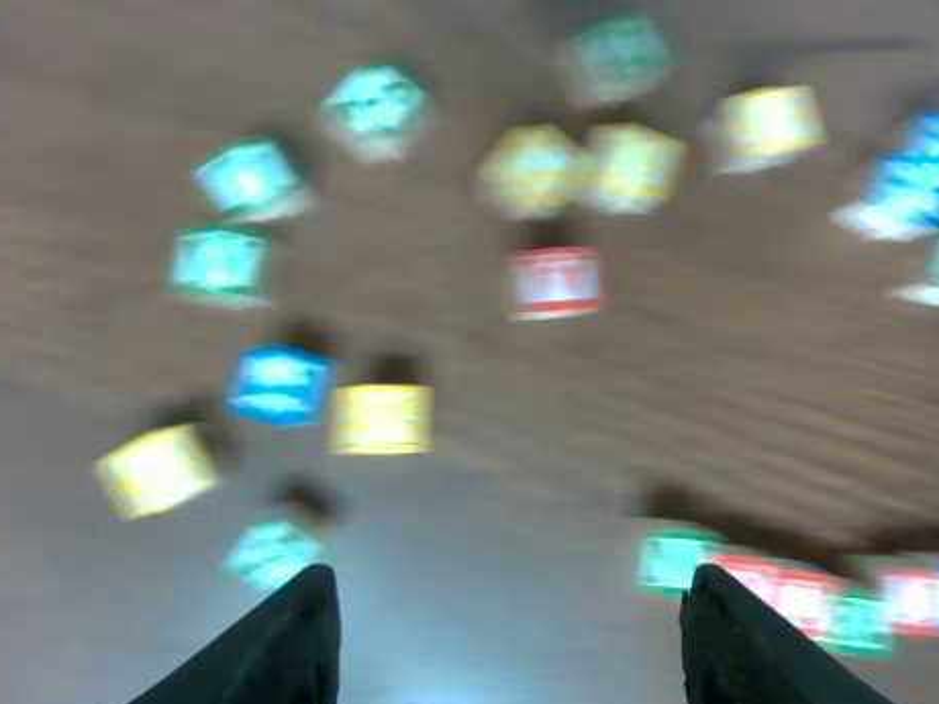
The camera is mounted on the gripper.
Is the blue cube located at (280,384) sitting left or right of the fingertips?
Left
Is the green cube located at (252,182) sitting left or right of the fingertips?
Left
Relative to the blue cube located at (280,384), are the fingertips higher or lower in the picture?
Lower
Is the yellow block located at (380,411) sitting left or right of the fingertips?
Left
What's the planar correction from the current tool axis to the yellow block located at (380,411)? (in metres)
Left 0.055 metres, down 0.075 metres
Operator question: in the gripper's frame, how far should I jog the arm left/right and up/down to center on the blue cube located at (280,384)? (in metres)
Left 0.099 metres, down 0.063 metres
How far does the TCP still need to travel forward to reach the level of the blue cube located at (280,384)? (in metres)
0.188 metres
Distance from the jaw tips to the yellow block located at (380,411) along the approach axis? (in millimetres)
186 millimetres
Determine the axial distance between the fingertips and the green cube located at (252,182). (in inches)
9.1 inches
